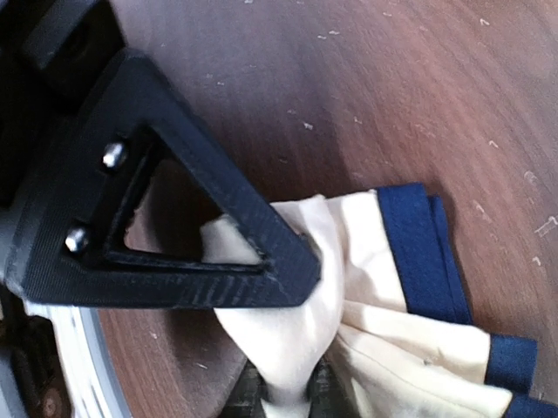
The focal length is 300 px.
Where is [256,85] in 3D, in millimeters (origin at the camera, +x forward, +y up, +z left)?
(123, 53, 12)

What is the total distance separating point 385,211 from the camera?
3.63 inches

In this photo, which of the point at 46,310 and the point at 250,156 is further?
the point at 46,310

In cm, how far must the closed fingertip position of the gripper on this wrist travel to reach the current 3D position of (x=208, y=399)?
6.0

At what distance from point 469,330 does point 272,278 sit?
0.07m

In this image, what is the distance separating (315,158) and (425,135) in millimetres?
41

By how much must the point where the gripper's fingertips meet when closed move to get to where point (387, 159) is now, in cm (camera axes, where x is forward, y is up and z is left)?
(0.7, 7.1, -3.5)

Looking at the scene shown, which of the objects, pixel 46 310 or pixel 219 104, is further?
pixel 46 310

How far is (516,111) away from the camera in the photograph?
0.262ft

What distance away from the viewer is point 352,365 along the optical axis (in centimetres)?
8.6

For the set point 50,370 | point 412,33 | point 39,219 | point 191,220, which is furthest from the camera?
point 191,220

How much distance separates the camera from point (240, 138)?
12.3 cm

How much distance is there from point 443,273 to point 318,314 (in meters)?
0.04

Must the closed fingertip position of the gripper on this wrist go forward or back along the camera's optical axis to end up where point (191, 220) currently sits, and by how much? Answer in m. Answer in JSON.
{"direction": "forward", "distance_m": 0.037}

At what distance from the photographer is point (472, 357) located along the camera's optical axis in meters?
0.07

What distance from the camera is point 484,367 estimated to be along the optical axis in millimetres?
73

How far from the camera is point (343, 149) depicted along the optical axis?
105 millimetres

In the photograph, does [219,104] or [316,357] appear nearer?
[316,357]

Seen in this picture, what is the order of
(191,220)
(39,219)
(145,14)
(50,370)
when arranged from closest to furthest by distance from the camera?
(39,219) < (50,370) < (191,220) < (145,14)

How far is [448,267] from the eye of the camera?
85mm

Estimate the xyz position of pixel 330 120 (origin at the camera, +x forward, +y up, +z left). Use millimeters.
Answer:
(108, 33, -18)

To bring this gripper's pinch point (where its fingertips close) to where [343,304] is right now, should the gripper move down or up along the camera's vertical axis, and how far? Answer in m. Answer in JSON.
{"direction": "up", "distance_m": 0.024}

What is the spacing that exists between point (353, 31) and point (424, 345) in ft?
0.40

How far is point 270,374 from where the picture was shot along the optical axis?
0.08m

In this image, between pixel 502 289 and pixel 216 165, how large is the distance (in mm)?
98

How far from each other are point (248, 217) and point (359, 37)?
3.53 inches

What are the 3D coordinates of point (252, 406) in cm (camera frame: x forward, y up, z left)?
(6.5, -5.2, 0.8)
